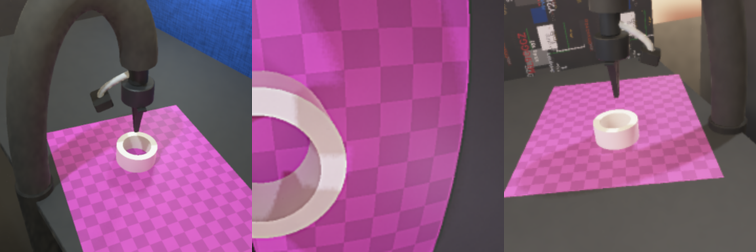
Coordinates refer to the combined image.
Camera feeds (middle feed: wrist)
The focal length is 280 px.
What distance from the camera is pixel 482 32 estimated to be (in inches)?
9.10

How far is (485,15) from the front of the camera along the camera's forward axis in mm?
227

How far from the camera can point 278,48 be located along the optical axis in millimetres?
172

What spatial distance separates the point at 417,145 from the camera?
24.5cm
